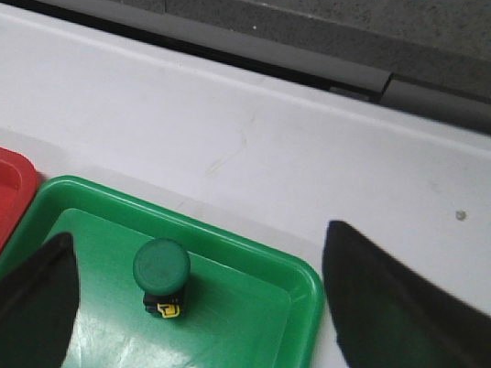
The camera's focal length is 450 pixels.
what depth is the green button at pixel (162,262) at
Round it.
approximately 30 cm
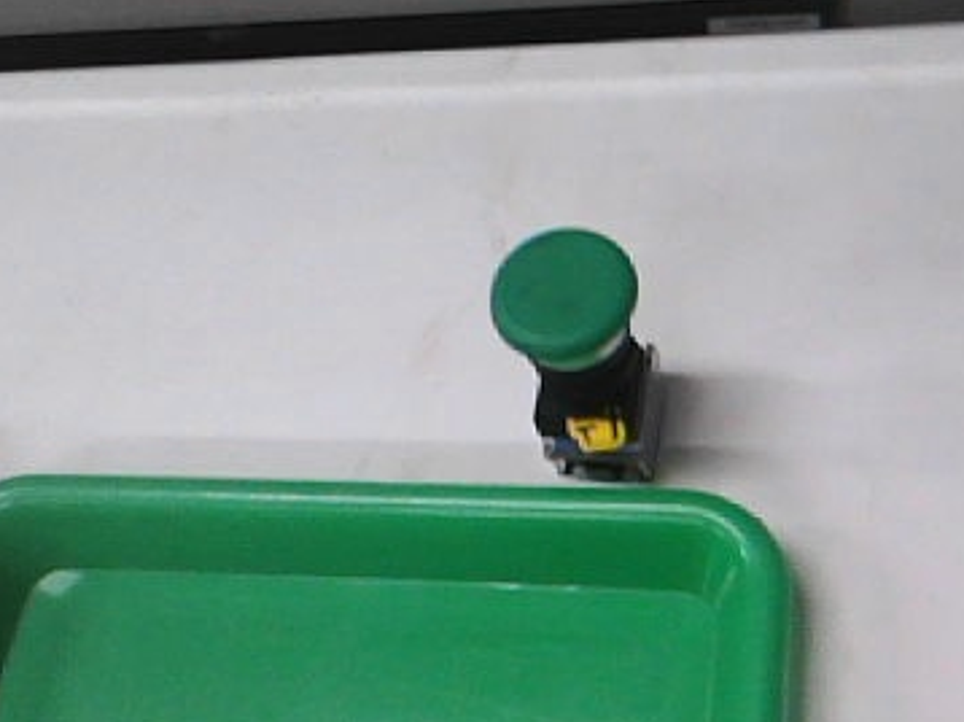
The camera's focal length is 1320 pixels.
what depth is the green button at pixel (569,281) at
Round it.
approximately 33 cm
